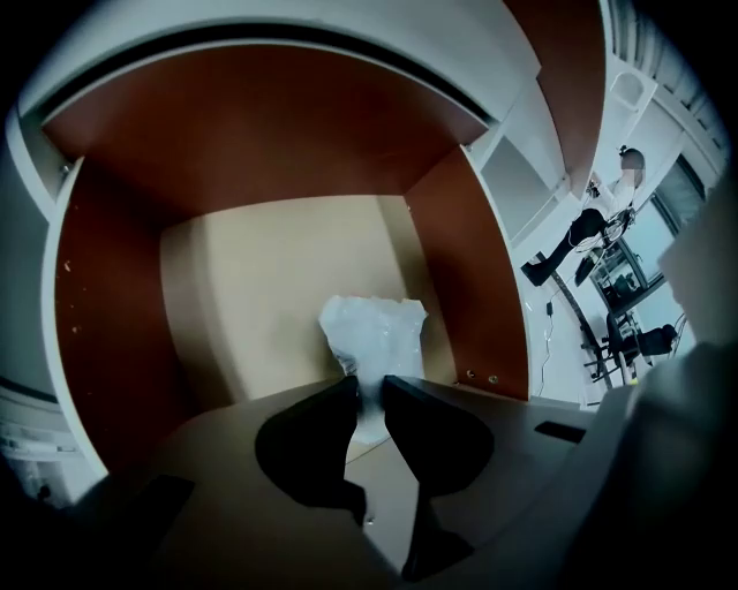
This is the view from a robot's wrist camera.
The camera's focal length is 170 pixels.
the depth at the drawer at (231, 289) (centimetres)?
14 cm
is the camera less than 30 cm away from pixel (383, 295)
Yes
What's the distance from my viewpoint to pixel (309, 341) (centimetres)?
16 cm
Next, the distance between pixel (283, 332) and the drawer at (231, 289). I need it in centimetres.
6 cm
